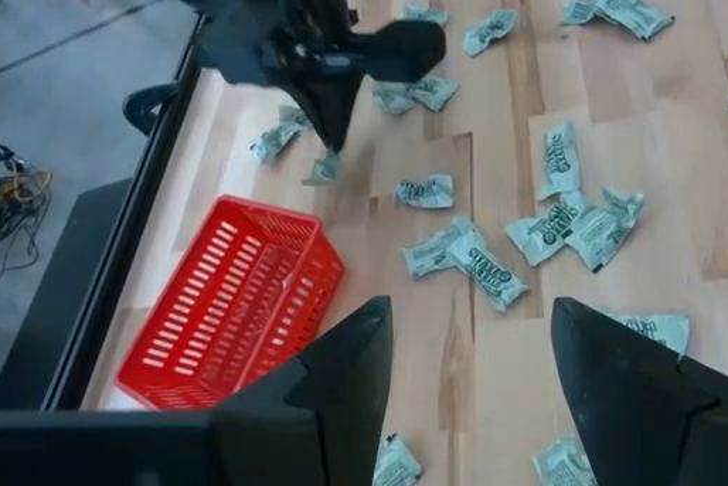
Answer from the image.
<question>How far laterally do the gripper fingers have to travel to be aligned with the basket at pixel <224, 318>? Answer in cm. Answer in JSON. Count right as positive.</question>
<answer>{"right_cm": -17.7}</answer>
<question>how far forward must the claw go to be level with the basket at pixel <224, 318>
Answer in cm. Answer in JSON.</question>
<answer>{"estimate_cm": 22.4}</answer>
